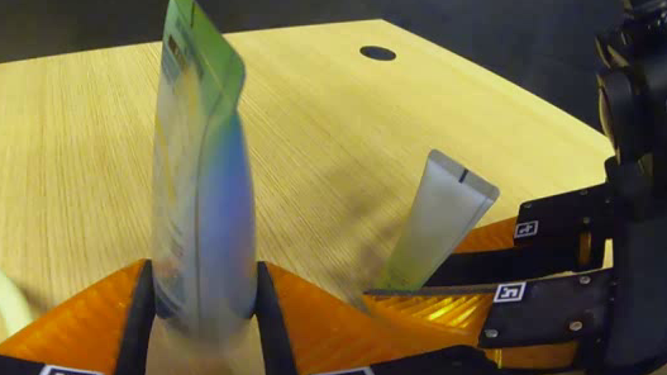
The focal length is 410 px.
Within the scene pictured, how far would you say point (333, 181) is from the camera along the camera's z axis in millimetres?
331

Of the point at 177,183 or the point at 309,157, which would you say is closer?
the point at 177,183

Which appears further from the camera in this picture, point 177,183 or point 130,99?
point 130,99

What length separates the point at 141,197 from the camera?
27.6cm

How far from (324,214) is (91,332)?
21.8 cm

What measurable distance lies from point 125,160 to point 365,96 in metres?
0.272

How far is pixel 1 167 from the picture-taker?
0.255 meters

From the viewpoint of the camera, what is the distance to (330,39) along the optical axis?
1.878 feet

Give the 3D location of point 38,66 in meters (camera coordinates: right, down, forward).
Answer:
(-0.365, -0.159, 0.385)

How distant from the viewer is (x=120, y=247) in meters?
0.238

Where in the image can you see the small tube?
(439, 218)

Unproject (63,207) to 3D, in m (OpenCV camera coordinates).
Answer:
(-0.191, 0.026, 0.249)

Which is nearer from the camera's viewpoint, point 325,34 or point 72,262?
point 72,262

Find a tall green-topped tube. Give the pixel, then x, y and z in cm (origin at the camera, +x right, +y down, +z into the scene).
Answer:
(199,161), at (-3.4, -0.7, 10.0)

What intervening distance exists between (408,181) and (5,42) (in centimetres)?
50.9

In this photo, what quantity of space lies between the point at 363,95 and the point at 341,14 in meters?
0.266

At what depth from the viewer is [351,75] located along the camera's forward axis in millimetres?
486

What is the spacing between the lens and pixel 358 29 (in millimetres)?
627

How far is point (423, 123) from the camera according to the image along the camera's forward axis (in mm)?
426
